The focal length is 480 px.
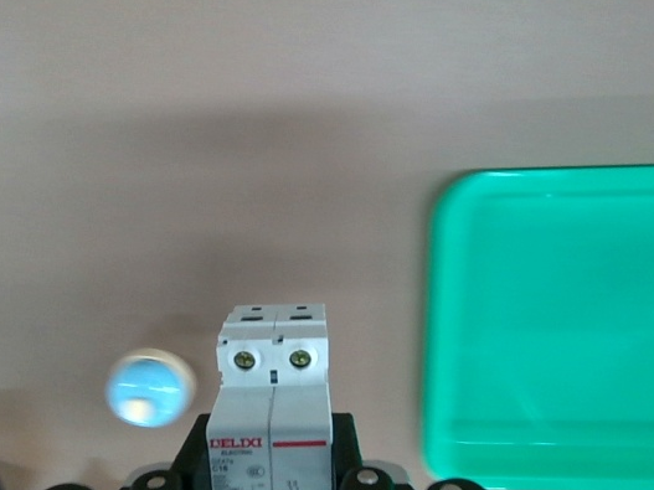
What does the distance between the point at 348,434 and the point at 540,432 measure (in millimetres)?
332

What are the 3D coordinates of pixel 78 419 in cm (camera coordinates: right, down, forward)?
(-22.6, 16.0, 42.0)

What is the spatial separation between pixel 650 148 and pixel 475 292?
5.90 inches

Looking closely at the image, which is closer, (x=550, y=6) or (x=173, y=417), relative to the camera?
(x=550, y=6)

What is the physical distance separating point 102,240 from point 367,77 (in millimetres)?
232

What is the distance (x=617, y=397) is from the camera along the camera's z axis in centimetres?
39.1

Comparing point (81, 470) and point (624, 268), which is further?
point (81, 470)

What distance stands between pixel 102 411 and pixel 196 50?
0.32 metres

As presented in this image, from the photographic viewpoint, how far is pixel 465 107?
0.33 meters

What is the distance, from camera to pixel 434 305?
356 mm

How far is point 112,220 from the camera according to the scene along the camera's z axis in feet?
1.18

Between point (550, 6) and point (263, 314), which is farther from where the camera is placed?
point (550, 6)

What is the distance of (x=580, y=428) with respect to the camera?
15.81 inches

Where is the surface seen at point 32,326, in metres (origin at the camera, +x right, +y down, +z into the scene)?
(-0.249, 0.069, 0.391)

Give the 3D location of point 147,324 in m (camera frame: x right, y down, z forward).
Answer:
(-0.148, 0.066, 0.387)

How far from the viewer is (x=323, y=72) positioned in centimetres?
32.4

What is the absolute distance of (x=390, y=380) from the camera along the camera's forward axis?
39.5 centimetres

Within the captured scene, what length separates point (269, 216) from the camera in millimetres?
356

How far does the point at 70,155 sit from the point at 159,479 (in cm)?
30.2

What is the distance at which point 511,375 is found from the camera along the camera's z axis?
1.274 ft

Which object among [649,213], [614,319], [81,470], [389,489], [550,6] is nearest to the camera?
[389,489]

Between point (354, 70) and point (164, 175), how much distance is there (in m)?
0.15

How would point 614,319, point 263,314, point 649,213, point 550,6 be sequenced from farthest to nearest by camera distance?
1. point 614,319
2. point 649,213
3. point 550,6
4. point 263,314
